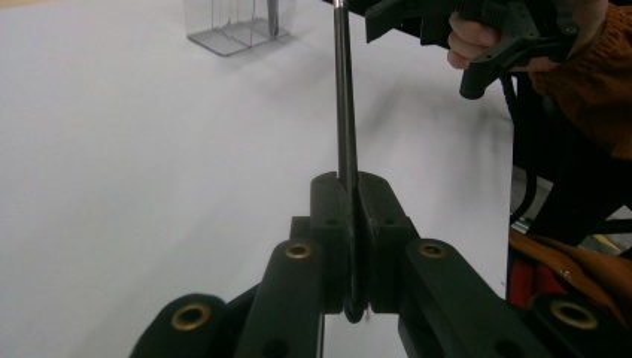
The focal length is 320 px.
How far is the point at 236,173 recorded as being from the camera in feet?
0.747

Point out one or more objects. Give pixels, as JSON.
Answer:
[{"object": "pen", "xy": [343, 88]}]

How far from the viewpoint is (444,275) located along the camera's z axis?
6.3 centimetres

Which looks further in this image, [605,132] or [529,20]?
[605,132]

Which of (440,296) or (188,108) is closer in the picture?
(440,296)

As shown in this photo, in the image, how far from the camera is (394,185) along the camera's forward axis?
0.841ft

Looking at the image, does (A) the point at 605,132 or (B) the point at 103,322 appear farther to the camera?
(A) the point at 605,132

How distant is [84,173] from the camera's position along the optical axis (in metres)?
0.199

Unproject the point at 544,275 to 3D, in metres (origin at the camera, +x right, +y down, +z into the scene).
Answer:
(0.208, 0.087, 0.289)

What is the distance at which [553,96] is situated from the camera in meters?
0.336

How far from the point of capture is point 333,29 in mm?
469

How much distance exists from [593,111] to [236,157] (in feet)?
1.127

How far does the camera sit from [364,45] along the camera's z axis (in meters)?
0.452

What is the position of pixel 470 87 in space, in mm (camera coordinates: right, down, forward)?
(95, -56, 197)

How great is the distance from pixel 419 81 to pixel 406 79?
0.066 ft

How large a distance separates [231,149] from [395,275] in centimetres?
19.0

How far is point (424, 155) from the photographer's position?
0.967 ft

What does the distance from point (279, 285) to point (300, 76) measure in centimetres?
31.6
